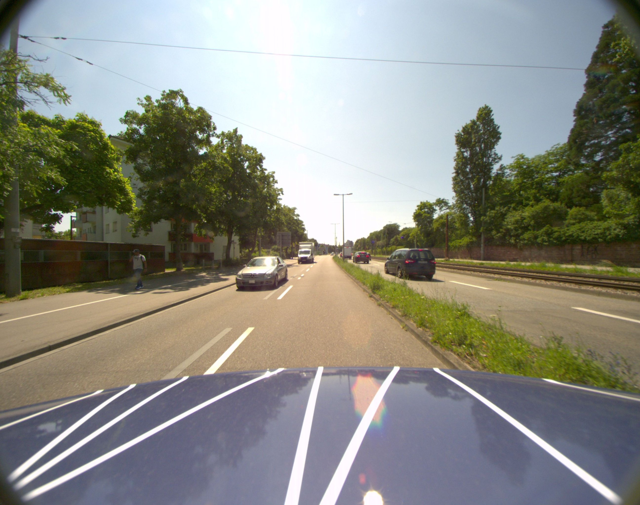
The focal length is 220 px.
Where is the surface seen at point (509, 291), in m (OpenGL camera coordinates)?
(8.28, -1.62, -9.89)

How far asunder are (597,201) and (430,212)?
90.2 feet

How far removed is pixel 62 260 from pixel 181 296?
1113cm

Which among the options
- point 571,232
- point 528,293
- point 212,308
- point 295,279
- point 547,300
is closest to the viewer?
point 212,308

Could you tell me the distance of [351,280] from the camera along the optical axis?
1278 centimetres

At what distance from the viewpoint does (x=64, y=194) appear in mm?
14633

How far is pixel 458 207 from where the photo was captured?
35.3m

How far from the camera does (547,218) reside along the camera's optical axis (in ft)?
75.1

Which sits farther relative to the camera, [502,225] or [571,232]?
[502,225]

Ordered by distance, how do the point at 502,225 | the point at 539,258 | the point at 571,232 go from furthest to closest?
the point at 502,225 > the point at 539,258 > the point at 571,232

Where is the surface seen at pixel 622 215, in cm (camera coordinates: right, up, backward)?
(2261, 297, -1686)

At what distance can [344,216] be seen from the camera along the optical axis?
2764 cm

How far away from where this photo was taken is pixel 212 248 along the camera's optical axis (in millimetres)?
33340

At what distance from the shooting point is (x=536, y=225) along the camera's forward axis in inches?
946

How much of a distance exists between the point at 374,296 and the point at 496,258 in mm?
31530

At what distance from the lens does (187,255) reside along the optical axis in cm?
3021

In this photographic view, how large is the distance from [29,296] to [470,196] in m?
42.9

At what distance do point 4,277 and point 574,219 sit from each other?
38454 mm

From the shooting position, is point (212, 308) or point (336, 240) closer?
point (212, 308)

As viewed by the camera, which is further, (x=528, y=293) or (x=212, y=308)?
(x=528, y=293)

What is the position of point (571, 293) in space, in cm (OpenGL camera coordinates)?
(988, -152, -886)

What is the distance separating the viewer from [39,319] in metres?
5.61

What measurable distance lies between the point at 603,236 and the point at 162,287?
30729 mm
